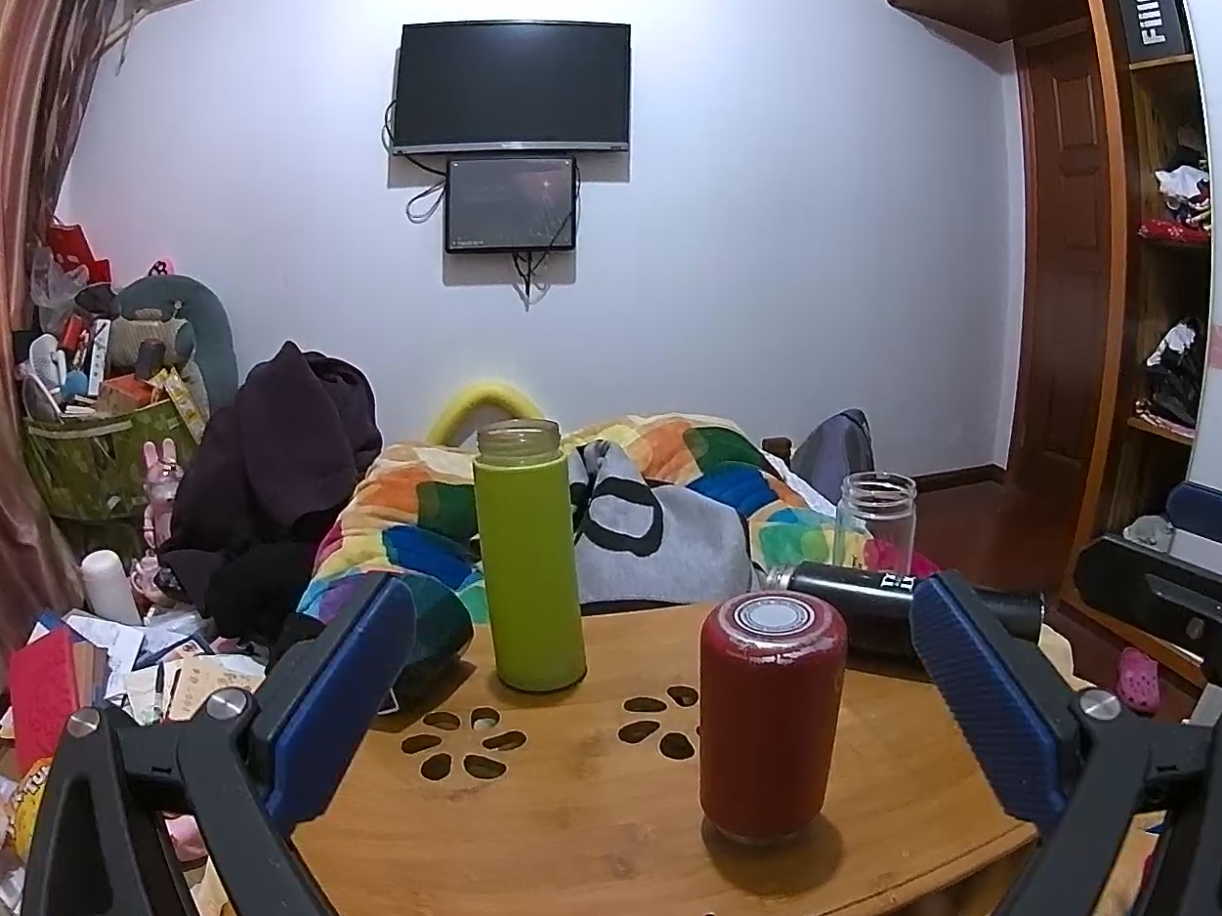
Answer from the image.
1. As seen in the photo, which lies farther from the camera: the wooden table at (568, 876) or the green bottle?
the green bottle
2. Would a ruler show the green bottle as wider than 0.1 m?
no
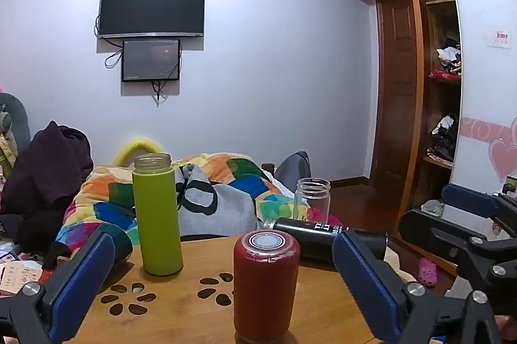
3. As seen in the photo, which lies farther from the camera: the tall green bottle or the red cup?
the tall green bottle
4. Would a ruler show the tall green bottle as wider than 0.05 m?
yes
